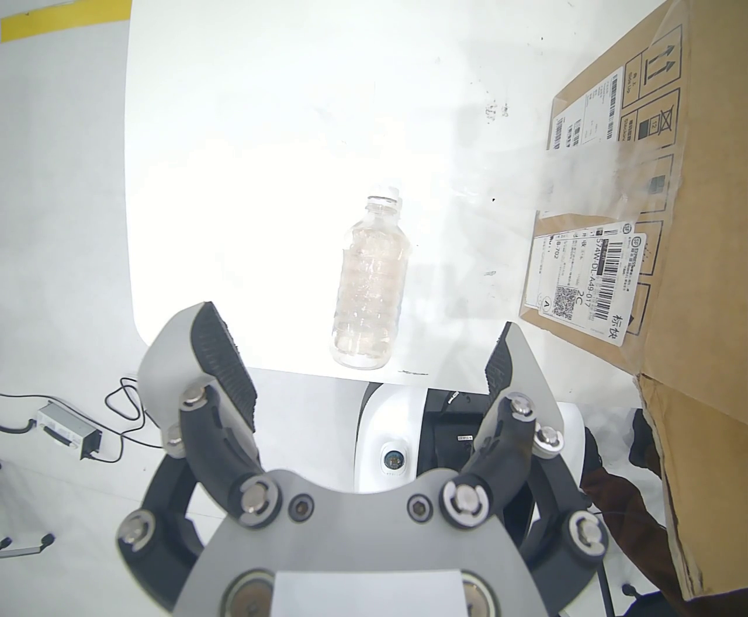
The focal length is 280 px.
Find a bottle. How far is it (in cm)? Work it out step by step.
Location: (375, 247)
Edges: (341, 273), (404, 281)
Size in pixels = sqrt((404 - 341)**2 + (281 - 273)**2) = 64 px
True size ~ 6.3 cm
Depth = focal length * true size / size in pixels = 280 * 6.3 / 64 = 27.6 cm
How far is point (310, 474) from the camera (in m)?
1.101
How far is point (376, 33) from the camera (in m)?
0.267
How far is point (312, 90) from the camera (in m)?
0.282
